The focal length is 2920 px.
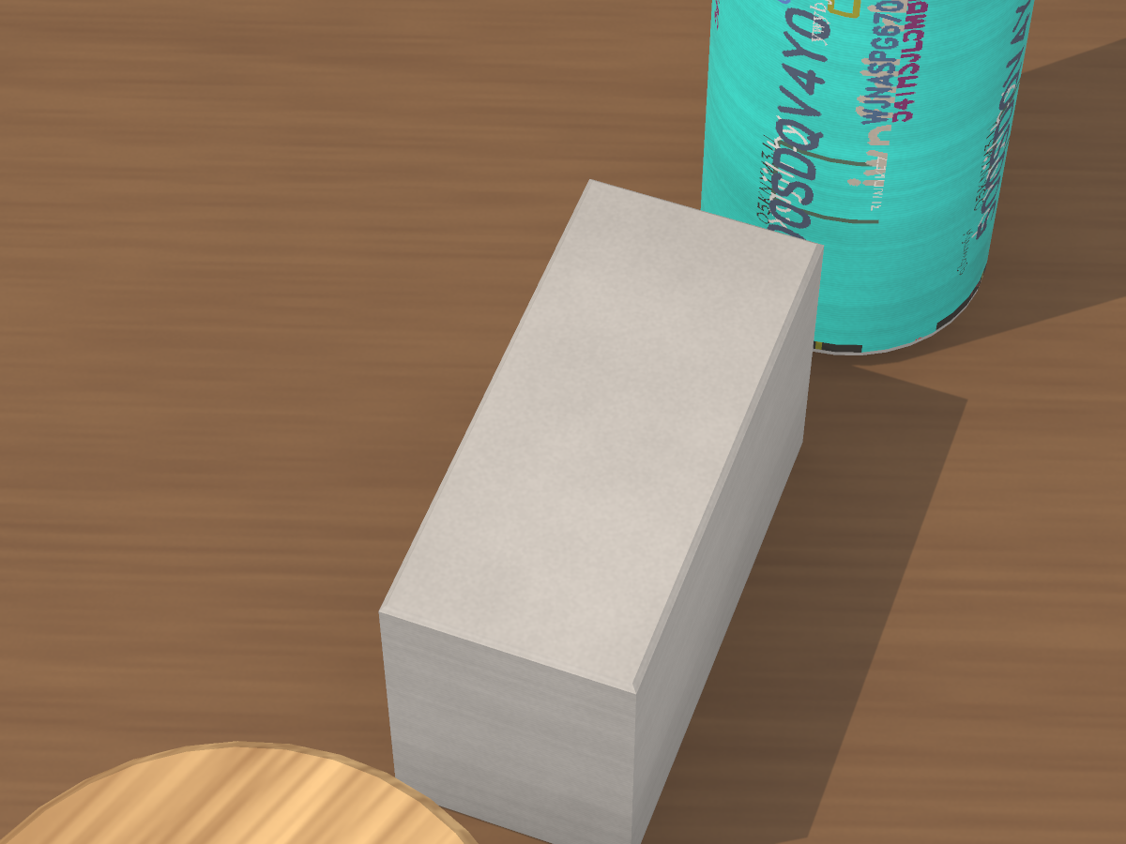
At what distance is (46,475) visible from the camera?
20.23 inches

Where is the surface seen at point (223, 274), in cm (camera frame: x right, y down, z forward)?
(-6.3, -2.7, 54.1)

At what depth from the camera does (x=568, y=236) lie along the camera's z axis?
1.549ft

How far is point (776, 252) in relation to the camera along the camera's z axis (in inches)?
18.51

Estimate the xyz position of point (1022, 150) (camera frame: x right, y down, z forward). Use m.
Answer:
(0.088, -0.052, 0.558)

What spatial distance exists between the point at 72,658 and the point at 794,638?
12.2 centimetres

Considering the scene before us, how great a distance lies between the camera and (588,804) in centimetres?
45.5

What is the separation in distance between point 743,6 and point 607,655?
11.2 cm

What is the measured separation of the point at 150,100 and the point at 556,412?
0.498 feet

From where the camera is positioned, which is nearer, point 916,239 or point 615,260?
point 615,260

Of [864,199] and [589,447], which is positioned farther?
[864,199]

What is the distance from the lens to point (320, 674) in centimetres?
49.0

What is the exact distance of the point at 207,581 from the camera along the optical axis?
19.72 inches

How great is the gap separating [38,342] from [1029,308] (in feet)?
0.594

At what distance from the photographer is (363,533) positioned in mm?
507

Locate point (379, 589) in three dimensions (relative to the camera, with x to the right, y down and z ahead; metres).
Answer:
(-0.031, 0.029, 0.500)

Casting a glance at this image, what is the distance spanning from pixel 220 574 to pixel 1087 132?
0.189 metres

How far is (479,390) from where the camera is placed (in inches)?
20.66

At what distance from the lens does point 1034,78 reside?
56.9 cm

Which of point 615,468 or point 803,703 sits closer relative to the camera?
point 615,468
